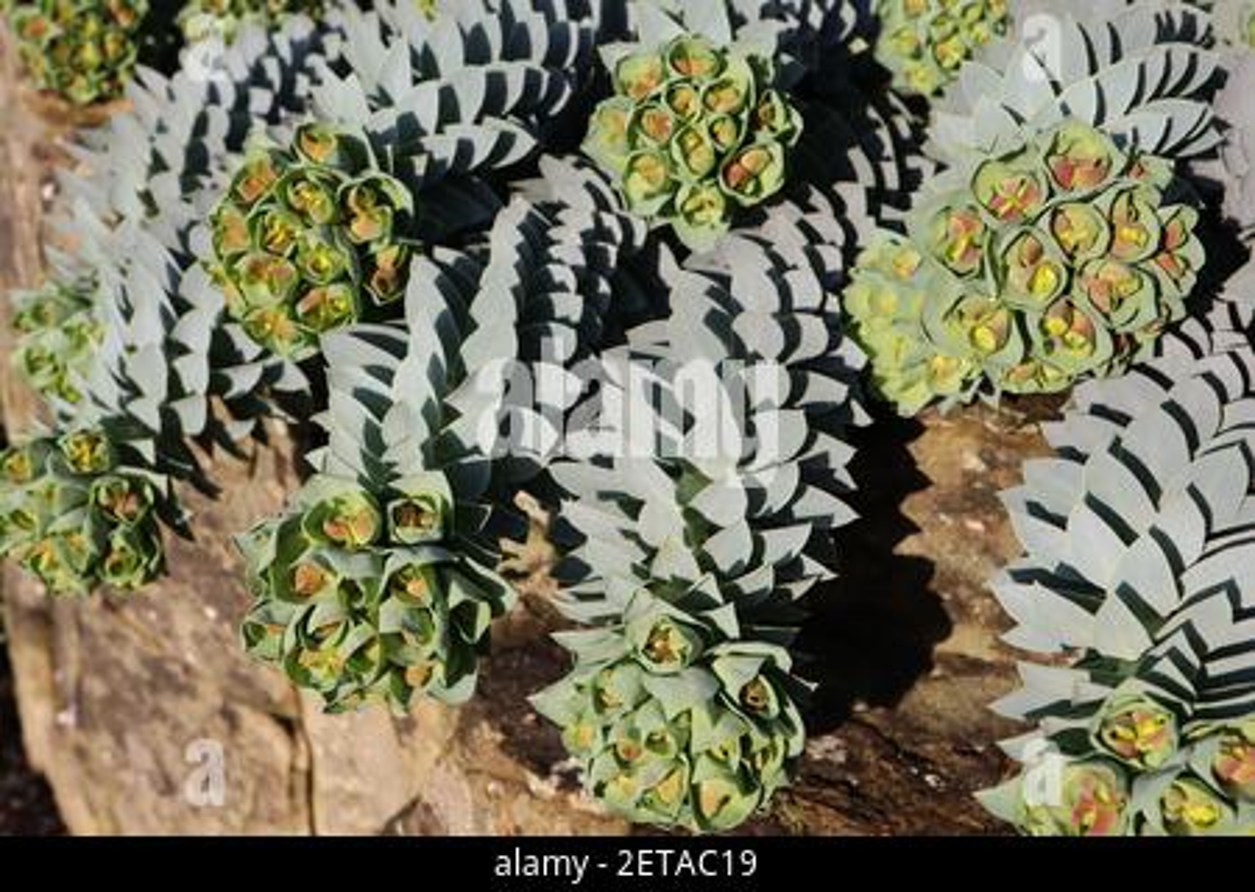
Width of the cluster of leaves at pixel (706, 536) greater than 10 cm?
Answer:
Nope
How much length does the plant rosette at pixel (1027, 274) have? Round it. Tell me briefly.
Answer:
Looks like 8 cm.
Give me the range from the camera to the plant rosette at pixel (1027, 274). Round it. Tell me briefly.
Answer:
Roughly 50 cm from the viewpoint.
